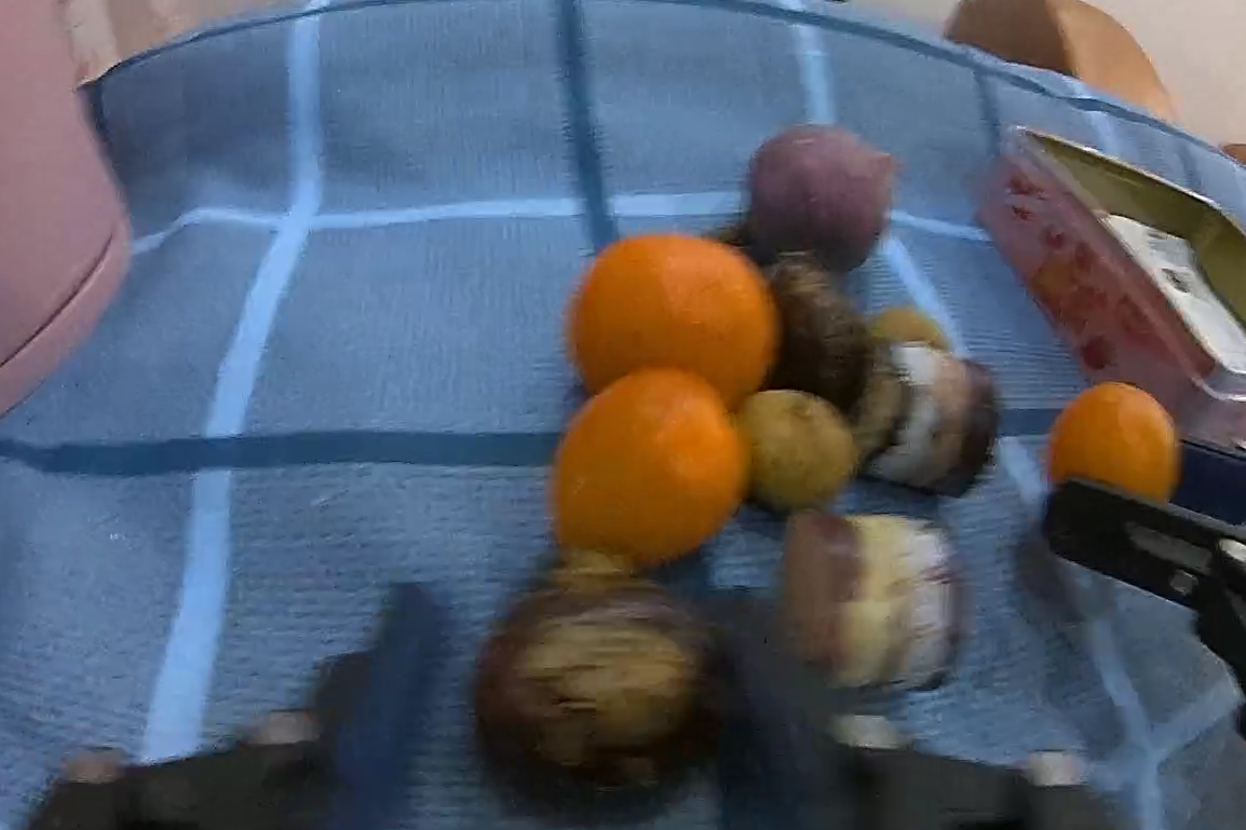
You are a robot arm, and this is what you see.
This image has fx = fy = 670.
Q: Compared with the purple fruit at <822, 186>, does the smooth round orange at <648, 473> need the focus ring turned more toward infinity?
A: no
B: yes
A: A
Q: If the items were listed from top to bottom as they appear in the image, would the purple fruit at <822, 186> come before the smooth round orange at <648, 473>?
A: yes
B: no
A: A
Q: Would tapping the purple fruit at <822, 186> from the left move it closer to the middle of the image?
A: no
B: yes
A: A
